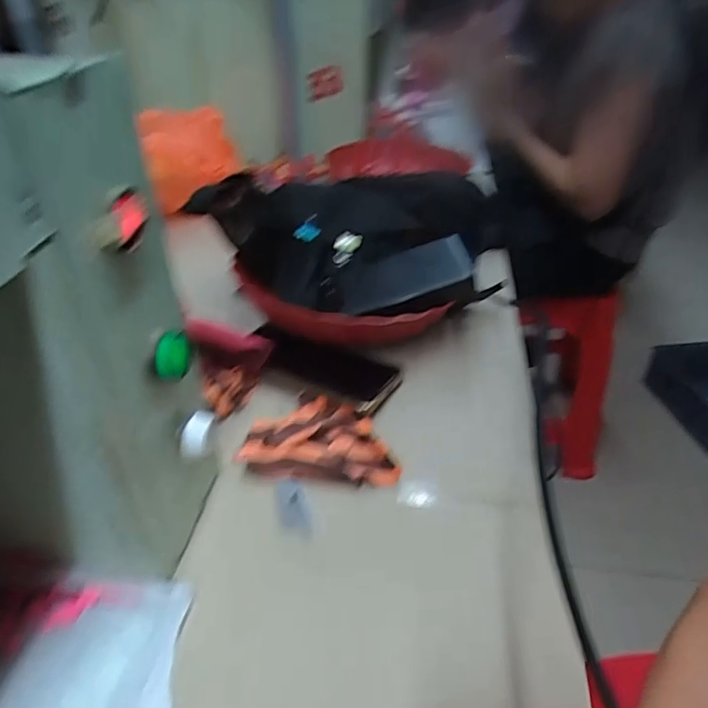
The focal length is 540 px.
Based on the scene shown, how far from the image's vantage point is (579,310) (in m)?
1.134

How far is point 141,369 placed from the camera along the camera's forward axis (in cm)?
28.8

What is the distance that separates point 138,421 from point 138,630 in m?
0.119

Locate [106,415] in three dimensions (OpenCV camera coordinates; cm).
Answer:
(-11.9, 3.0, 26.2)

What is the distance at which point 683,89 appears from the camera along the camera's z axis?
968 mm

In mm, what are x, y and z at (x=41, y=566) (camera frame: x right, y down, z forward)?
(-187, 127, 325)

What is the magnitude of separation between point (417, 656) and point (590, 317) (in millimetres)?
951

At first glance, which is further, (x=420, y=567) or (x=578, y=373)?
(x=578, y=373)

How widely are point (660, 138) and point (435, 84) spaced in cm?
121.2

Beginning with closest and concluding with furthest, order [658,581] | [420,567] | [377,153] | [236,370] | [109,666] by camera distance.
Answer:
[109,666] → [420,567] → [236,370] → [377,153] → [658,581]

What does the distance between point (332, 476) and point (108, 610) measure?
169 millimetres

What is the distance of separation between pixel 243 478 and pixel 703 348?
162.4 centimetres

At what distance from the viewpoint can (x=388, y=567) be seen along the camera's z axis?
1.246ft

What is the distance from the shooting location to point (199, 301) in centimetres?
59.0

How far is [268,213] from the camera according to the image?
577 mm

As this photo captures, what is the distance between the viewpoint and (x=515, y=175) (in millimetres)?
1077

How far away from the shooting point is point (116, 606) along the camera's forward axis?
12.16 inches

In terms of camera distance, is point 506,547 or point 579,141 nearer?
point 506,547

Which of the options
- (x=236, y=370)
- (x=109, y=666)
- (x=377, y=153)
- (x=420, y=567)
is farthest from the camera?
(x=377, y=153)

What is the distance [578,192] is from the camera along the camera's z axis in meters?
0.958

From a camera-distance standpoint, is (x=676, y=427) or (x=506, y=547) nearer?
(x=506, y=547)

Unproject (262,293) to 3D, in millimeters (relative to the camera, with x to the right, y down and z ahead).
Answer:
(-88, -58, 521)

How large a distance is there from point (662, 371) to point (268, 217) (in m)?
1.428
